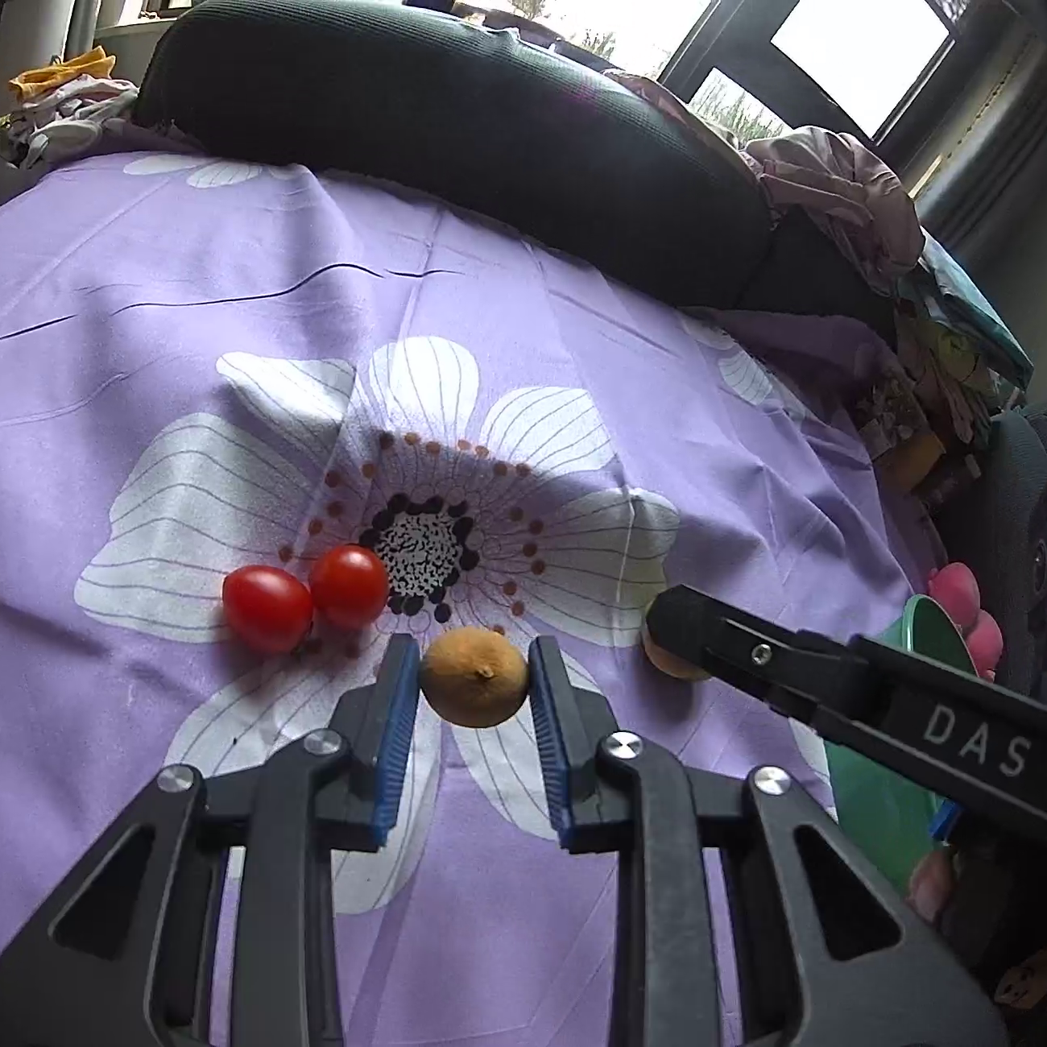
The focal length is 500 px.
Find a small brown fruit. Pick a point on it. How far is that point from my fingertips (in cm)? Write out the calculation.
Where the fingertips would meet: at (479, 656), depth ≈ 13.1 cm
Small brown fruit: at (473, 679), depth ≈ 10.9 cm
Forward = object depth - fingertip depth = 10.9 - 13.1 = -2.2 cm
Right of the fingertips ≈ -0.1 cm
Down from the fingertips ≈ 0.0 cm
Straight-line distance = √(forward² + right² + down²) = √((-2.2)² + (-0.1)² + 0.0²) = 2.2 cm
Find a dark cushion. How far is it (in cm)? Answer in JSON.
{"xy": [477, 130], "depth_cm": 36.3}
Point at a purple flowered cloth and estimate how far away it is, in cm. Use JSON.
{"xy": [557, 323], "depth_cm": 32.7}
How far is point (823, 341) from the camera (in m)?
0.472
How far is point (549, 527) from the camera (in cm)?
20.2
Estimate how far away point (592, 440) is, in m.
0.231
